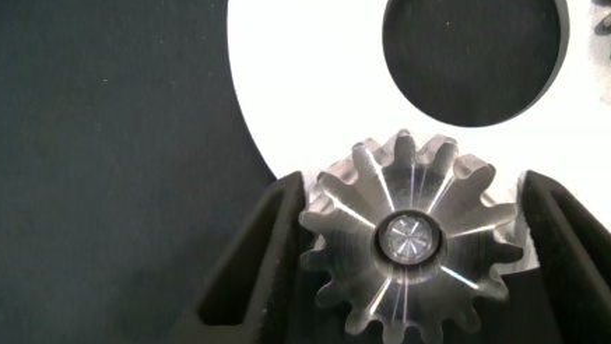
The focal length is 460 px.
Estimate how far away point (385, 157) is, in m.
0.110
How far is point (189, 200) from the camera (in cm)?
14.3
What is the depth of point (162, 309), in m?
0.150
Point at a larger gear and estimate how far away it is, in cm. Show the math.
Location: (415, 253)
Opposite edges: (351, 303), (485, 162)
Apparent size = sqrt((485 - 351)**2 + (303 - 162)**2) = 195 px
True size ~ 4.5 cm
Distance = focal length * true size / apparent size = 460 * 4.5 / 195 = 10.6 cm
